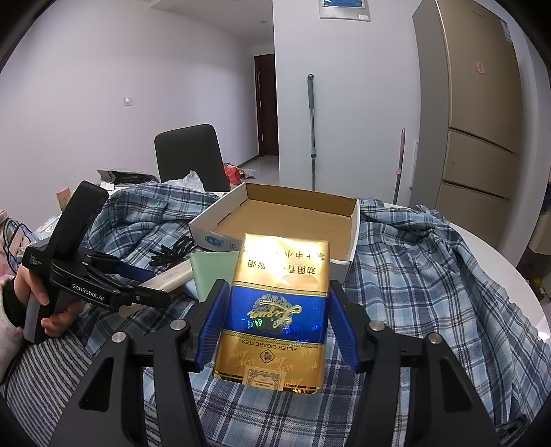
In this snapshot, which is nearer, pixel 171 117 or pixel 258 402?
pixel 258 402

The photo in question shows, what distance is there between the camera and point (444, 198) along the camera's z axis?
0.755 metres

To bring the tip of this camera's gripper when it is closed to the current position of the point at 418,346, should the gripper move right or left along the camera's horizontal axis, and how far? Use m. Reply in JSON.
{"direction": "right", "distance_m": 0.057}

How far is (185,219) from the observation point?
1.281ft

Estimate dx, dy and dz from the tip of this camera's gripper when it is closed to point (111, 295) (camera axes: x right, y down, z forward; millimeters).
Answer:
(-141, 20, 7)

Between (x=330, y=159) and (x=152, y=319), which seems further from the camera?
(x=330, y=159)

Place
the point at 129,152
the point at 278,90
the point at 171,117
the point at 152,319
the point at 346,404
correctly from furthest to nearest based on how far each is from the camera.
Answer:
the point at 171,117, the point at 129,152, the point at 278,90, the point at 152,319, the point at 346,404

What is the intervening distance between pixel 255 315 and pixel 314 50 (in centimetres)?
149.1

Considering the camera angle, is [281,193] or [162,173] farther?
[162,173]

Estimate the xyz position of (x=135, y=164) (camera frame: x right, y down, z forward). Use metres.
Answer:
(-1.262, -0.595, 1.562)

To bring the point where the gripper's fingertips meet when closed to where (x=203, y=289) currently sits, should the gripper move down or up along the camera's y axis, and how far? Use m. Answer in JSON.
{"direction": "down", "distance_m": 0.021}

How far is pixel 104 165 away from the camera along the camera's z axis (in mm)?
1235

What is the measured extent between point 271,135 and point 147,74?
283.9 cm

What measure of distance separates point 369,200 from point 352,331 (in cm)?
44.8

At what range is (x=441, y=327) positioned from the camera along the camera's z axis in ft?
0.549

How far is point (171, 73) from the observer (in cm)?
159.8

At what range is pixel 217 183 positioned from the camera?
1.200 meters

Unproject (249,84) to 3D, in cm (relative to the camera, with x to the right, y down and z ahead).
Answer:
(-45.8, -269.9, 324.9)

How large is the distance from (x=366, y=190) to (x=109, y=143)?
6.641 feet

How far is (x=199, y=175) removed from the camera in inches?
43.94

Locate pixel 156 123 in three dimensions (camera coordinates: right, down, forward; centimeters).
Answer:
(-116.4, -105.2, 166.8)

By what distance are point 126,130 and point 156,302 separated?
1896mm

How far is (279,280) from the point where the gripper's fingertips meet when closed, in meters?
0.023

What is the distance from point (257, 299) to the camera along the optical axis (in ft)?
0.343

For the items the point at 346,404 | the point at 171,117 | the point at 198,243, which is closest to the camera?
the point at 346,404

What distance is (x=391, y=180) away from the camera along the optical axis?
1.241 m

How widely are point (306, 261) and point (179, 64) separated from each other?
2.653 m
